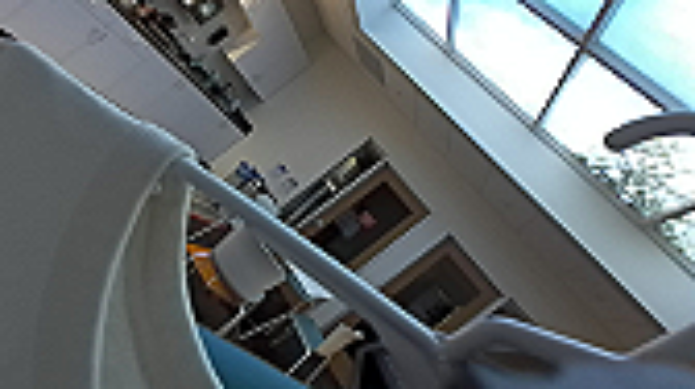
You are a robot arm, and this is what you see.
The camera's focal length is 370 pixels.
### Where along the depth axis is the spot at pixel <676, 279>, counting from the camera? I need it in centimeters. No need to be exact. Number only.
310

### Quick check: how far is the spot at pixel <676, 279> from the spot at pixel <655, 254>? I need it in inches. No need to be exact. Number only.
9

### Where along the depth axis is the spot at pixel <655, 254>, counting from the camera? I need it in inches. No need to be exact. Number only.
125

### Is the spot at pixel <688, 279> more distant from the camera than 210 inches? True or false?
False

